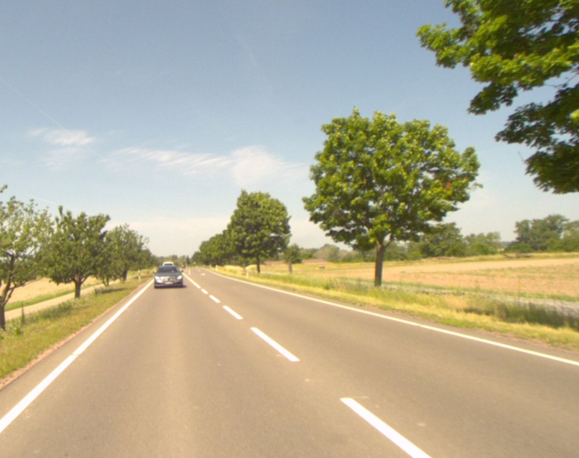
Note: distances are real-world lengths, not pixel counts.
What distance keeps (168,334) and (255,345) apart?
256cm

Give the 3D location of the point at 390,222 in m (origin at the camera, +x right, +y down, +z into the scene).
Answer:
(4.27, -0.19, 24.97)

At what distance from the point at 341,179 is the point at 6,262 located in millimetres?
14875

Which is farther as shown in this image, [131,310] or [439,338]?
[131,310]

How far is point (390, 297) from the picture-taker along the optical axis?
20.4 meters

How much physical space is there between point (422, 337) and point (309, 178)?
16.5 metres

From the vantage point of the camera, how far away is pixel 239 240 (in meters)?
55.0

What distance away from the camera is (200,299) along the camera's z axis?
21.7 m

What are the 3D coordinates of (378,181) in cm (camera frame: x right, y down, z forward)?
(419, -236, 2824)

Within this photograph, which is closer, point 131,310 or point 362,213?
point 131,310

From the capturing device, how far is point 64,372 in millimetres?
7086

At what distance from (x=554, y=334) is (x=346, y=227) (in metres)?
16.9

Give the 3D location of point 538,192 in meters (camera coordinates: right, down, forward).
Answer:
(5.40, -0.75, 13.22)

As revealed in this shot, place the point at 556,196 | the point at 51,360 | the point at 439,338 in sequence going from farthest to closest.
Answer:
the point at 556,196
the point at 439,338
the point at 51,360

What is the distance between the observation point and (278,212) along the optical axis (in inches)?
2183

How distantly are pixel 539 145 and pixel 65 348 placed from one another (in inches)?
414

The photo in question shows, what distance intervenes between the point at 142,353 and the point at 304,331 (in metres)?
4.15

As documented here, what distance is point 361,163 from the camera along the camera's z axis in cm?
2484

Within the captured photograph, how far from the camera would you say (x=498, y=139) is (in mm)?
13372

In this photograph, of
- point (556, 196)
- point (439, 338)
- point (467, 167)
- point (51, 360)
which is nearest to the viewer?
point (51, 360)

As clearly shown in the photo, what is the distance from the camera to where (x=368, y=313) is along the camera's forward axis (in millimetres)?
15369

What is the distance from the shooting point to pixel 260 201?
182 feet
